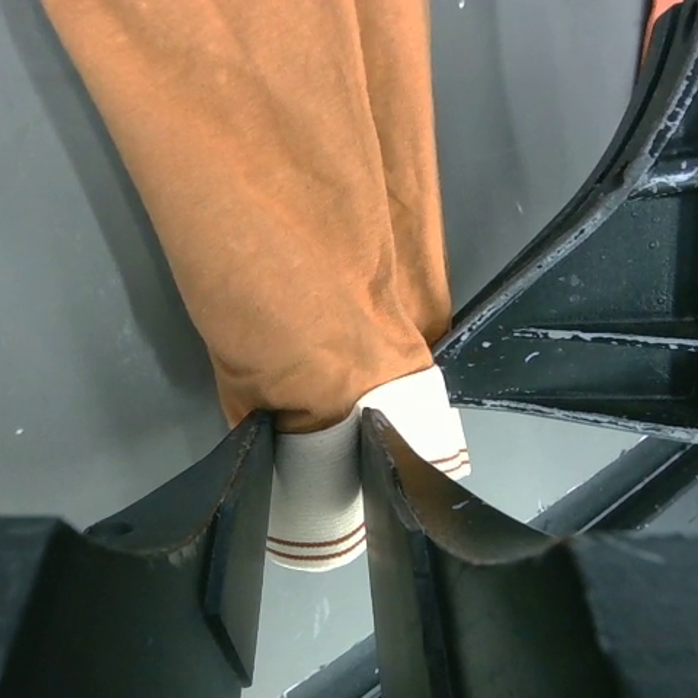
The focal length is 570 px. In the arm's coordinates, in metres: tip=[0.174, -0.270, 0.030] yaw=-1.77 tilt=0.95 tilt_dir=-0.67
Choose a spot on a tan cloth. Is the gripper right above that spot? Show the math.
Tan cloth: pixel (269, 122)
Where the gripper would land: (314, 423)
Offset right in the picture: about -0.016 m
Offset up in the picture: about 0.072 m
Picture right, in the arm's axes = (cos(yaw), sin(yaw)) = (cos(-1.77), sin(-1.77)) = (-0.198, -0.980)
Picture up, in the arm's axes = (-sin(yaw), cos(yaw)) = (0.980, -0.198)
Move = offset right * picture right + offset up * picture up = -0.016 * (-0.198, -0.980) + 0.072 * (0.980, -0.198) = (0.074, 0.001) m
Goal = tip + move = (0.174, -0.270) + (0.074, 0.001) = (0.248, -0.269) m
Length of the move = sqrt(0.074^2 + 0.001^2) = 0.074 m
Lined up (within 0.02 m)? 0.074 >= 0.02, so no
